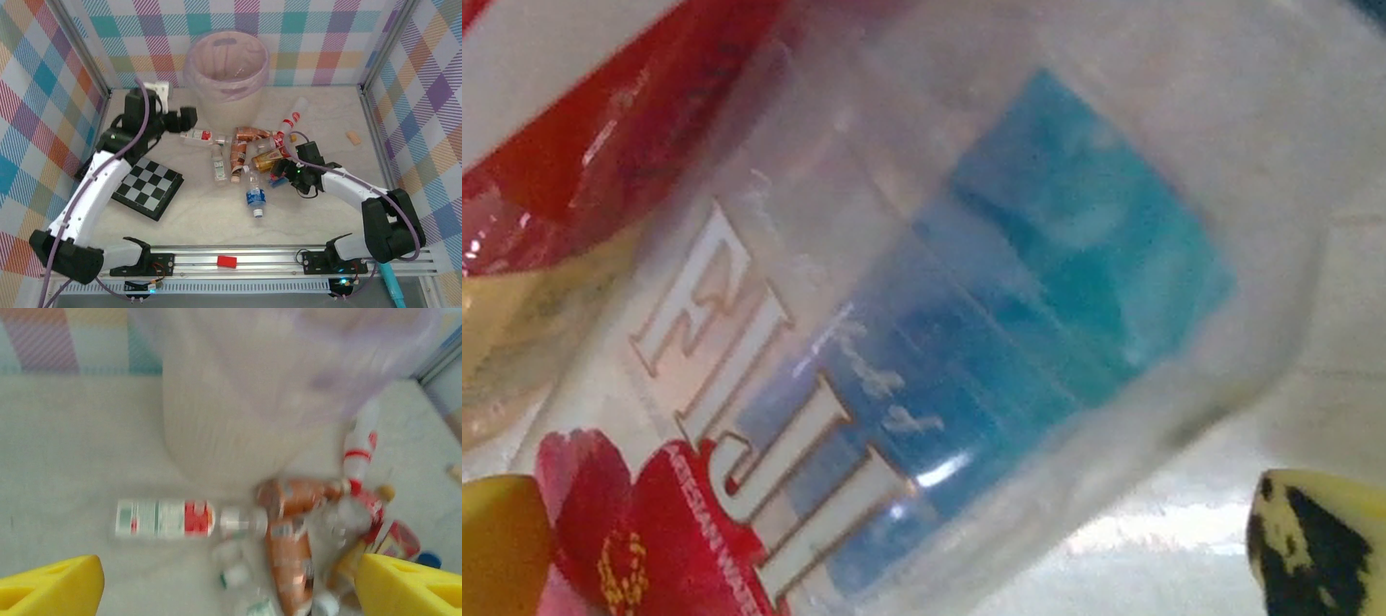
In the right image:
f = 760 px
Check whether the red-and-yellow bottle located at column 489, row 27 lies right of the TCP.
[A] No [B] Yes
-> [A]
